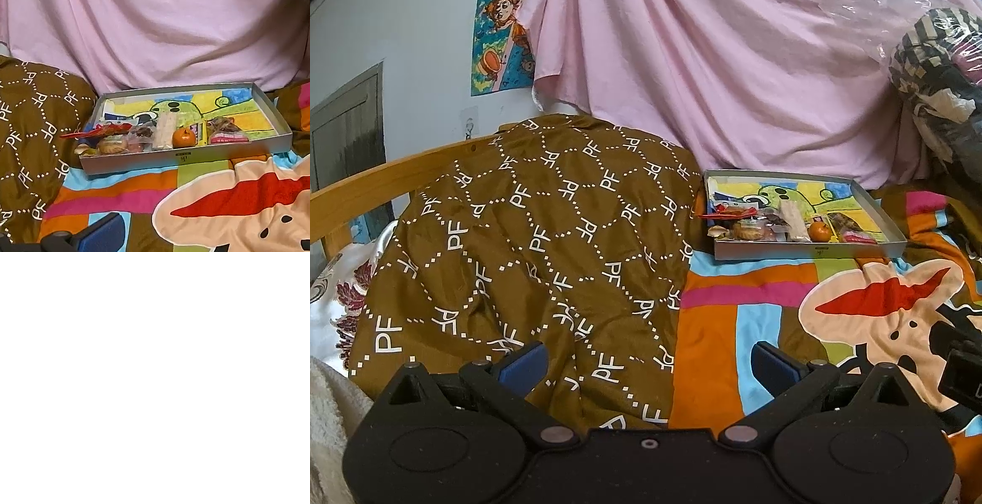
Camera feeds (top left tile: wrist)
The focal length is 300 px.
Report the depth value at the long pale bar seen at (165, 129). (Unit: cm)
About 51.0 cm from the camera.
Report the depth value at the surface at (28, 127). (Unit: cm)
About 49.8 cm from the camera.
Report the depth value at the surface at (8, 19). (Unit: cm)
About 65.2 cm from the camera.
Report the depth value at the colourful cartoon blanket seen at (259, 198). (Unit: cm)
About 39.1 cm from the camera.
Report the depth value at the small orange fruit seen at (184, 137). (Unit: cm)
About 46.1 cm from the camera.
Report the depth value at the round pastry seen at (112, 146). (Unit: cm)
About 47.3 cm from the camera.
